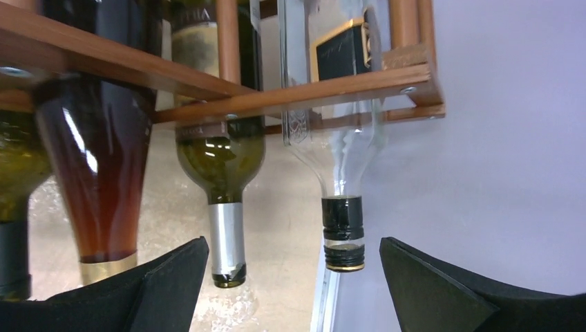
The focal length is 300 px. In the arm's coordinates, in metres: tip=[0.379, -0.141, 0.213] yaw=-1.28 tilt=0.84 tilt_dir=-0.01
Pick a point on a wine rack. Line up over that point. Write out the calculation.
Wine rack: at (45, 46)
Spot straight below the gripper: (236, 212)
Error right in the picture ~ -0.094 m
Error up in the picture ~ 0.074 m
Picture right, in the arm's axes = (cos(yaw), sin(yaw)) = (cos(-1.28), sin(-1.28)) = (0.287, -0.958)
Picture up, in the arm's axes = (-sin(yaw), cos(yaw)) = (0.958, 0.287)
Move = error right * picture right + error up * picture up = -0.094 * (0.287, -0.958) + 0.074 * (0.958, 0.287) = (0.044, 0.111) m
Goal = tip + move = (0.379, -0.141) + (0.044, 0.111) = (0.423, -0.030) m
Length of the move = sqrt(0.044**2 + 0.111**2) = 0.119 m
Lined up already (within 0.02 m)? 0.119 >= 0.02, so no
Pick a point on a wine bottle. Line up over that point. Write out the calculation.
Wine bottle: at (94, 108)
Spot straight below the gripper: (236, 212)
Error right in the picture ~ -0.096 m
Error up in the picture ~ 0.069 m
Picture right, in the arm's axes = (cos(yaw), sin(yaw)) = (cos(-1.28), sin(-1.28)) = (0.287, -0.958)
Picture up, in the arm's axes = (-sin(yaw), cos(yaw)) = (0.958, 0.287)
Move = error right * picture right + error up * picture up = -0.096 * (0.287, -0.958) + 0.069 * (0.958, 0.287) = (0.039, 0.112) m
Goal = tip + move = (0.379, -0.141) + (0.039, 0.112) = (0.418, -0.029) m
Length of the move = sqrt(0.039**2 + 0.112**2) = 0.119 m
Lined up already (within 0.02 m)? 0.119 >= 0.02, so no
